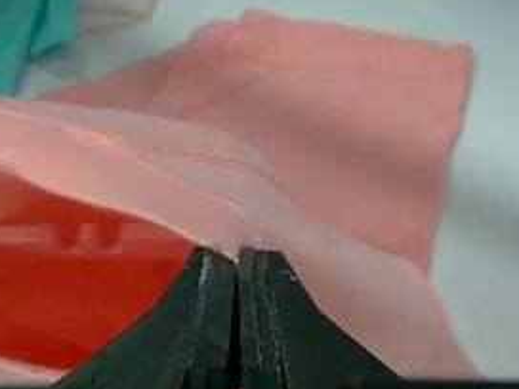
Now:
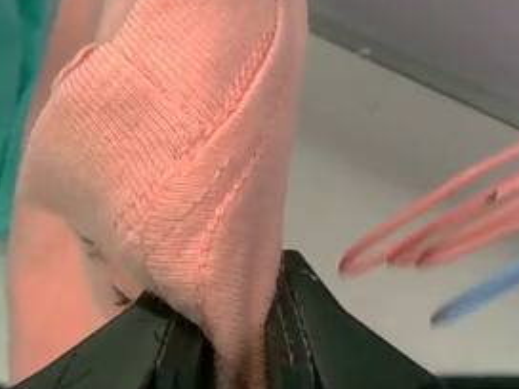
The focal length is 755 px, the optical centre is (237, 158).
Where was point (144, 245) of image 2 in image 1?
moved
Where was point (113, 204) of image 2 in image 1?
moved
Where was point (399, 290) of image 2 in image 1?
[494, 100]
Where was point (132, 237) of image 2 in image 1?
moved
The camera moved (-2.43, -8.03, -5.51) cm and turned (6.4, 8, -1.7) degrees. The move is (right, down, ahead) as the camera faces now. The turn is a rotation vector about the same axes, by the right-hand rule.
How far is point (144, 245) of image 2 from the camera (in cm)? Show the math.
In image 1: it moved, so can't triangulate
Depth ≈ 10.1 cm
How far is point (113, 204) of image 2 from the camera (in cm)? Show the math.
In image 1: it moved, so can't triangulate
Depth ≈ 10.3 cm
